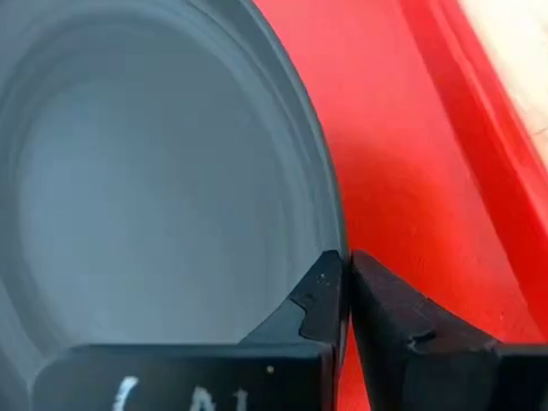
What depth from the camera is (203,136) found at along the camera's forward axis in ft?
0.437

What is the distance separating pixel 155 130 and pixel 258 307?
0.246ft

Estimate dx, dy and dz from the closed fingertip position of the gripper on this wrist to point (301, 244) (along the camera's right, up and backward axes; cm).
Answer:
(-1.2, 0.8, -1.2)

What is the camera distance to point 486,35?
14.2 centimetres

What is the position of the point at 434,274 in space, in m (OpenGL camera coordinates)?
(0.062, -0.027, -0.136)

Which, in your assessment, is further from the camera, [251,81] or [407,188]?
[407,188]

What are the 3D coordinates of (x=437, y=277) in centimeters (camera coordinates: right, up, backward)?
(6.3, -2.8, -13.5)

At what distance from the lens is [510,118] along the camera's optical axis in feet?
0.426

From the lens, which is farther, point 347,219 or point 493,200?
point 347,219

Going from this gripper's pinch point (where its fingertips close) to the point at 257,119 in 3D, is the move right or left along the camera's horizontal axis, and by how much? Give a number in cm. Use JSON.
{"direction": "left", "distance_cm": 2.6}

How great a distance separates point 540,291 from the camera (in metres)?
0.114

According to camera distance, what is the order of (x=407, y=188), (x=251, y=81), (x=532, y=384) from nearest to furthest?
(x=532, y=384) → (x=251, y=81) → (x=407, y=188)

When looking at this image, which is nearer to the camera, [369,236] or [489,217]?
[489,217]

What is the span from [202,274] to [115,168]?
0.183 feet

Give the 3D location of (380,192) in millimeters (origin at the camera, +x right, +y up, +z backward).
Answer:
(46, 6, -157)

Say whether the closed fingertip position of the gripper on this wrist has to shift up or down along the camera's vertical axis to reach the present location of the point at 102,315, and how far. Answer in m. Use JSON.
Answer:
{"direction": "down", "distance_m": 0.026}

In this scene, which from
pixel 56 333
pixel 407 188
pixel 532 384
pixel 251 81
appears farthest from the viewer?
pixel 56 333

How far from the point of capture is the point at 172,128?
0.138 metres

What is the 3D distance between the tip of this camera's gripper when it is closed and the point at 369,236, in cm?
5.4

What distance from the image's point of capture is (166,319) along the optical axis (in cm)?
14.9

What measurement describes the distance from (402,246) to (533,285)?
48mm

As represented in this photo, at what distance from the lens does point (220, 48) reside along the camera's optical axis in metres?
0.123

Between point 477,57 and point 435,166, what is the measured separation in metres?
0.047

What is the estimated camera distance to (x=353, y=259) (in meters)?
0.098

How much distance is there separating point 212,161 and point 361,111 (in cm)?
7.8

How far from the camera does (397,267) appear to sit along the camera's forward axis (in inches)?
5.76
